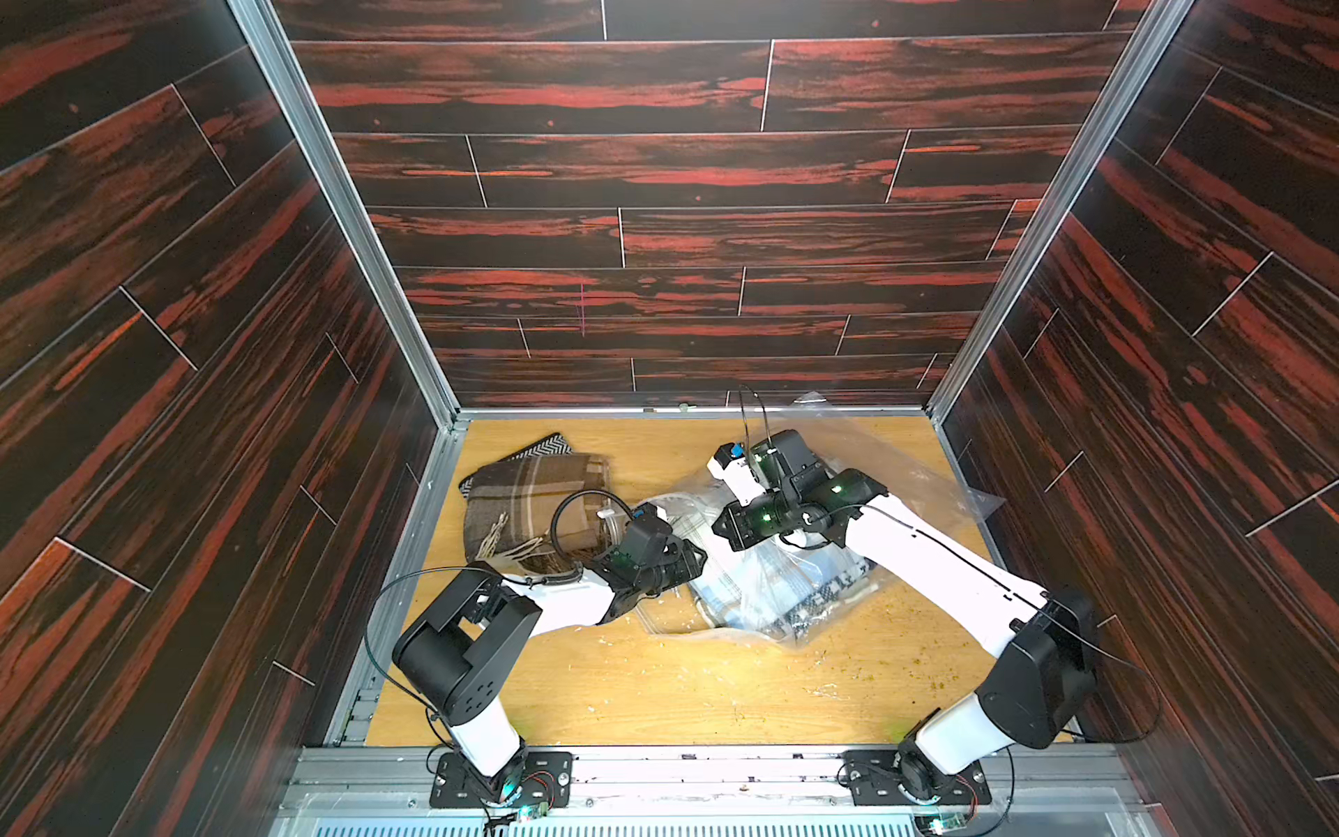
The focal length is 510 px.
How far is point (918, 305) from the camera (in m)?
1.03
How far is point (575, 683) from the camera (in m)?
0.85
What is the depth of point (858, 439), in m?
1.16
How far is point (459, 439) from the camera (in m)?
1.21
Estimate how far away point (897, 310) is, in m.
1.04
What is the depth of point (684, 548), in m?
0.83
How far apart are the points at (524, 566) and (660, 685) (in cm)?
32.1
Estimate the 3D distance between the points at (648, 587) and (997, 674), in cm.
45.6
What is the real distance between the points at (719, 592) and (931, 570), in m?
0.43
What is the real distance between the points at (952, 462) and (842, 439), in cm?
27.4
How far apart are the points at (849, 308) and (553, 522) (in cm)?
71.2
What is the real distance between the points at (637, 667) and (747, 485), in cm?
37.9
